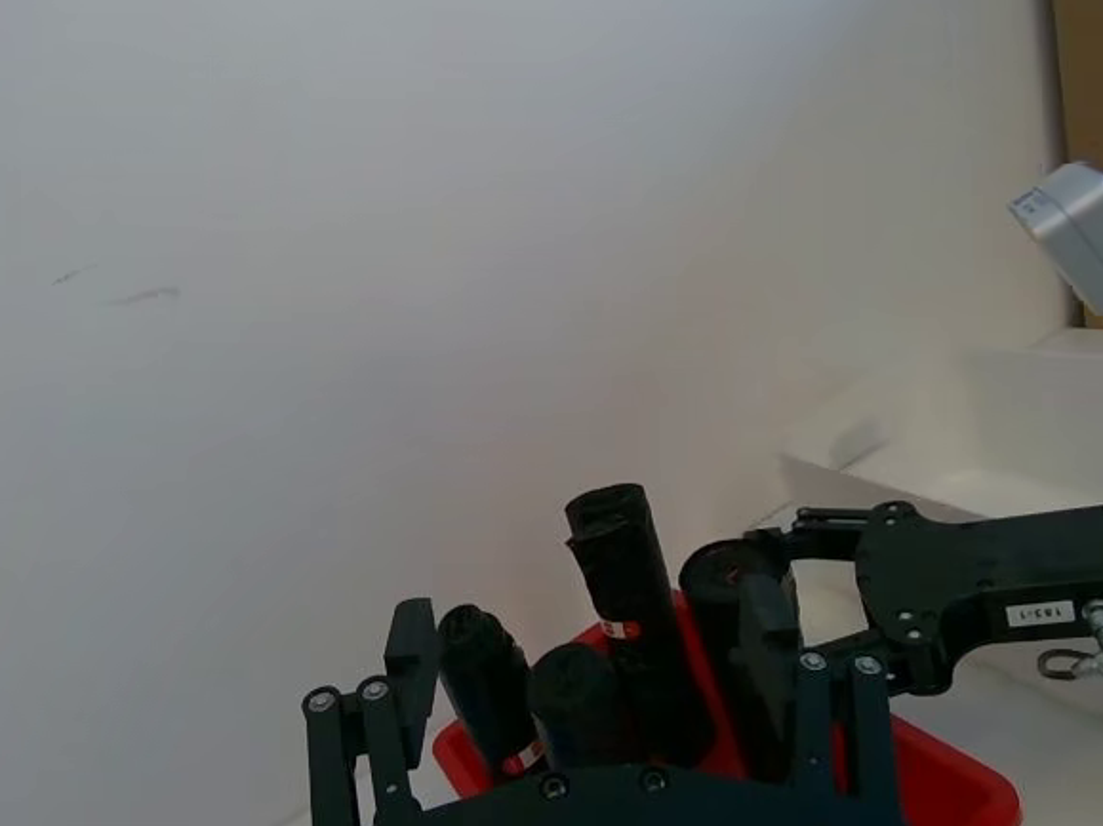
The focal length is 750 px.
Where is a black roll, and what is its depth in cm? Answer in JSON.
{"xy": [616, 547], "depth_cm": 40.6}
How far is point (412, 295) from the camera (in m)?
0.492
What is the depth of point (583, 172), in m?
0.536
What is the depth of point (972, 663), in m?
0.442
